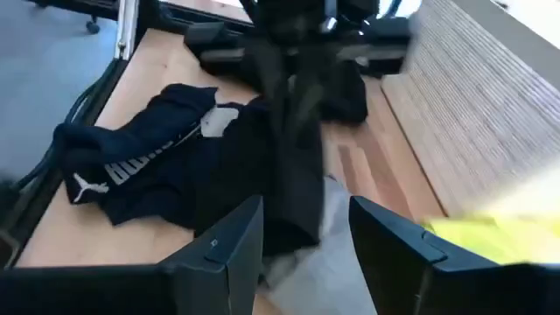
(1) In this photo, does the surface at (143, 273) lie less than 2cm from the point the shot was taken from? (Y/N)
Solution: N
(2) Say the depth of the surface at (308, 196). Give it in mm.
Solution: about 219mm
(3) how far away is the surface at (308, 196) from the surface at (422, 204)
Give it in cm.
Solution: about 25.2cm
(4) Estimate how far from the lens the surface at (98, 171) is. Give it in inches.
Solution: about 10.4in
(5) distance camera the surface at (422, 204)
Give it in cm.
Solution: about 39.8cm
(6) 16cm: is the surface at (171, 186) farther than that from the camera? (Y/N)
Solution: Y
